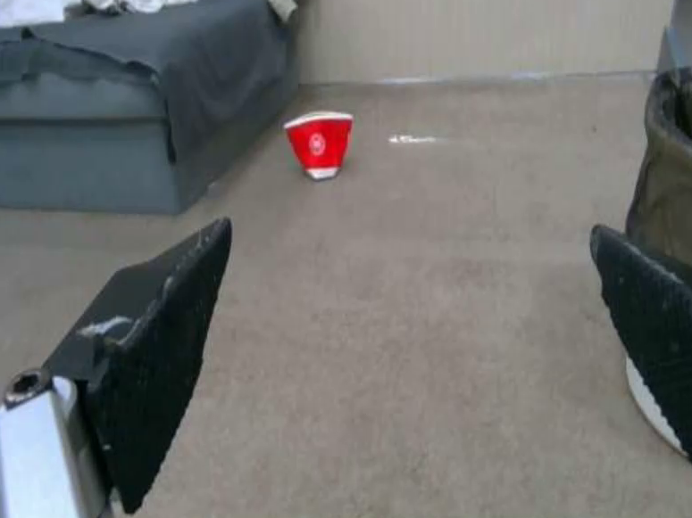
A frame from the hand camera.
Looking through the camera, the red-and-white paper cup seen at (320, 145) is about 0.974 m away.
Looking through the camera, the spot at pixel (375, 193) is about 0.919 m away.
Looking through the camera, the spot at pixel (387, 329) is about 0.608 m away.
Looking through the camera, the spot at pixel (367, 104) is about 1.320 m away.
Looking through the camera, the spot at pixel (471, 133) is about 1.107 m away.
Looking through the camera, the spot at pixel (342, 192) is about 0.929 m away.
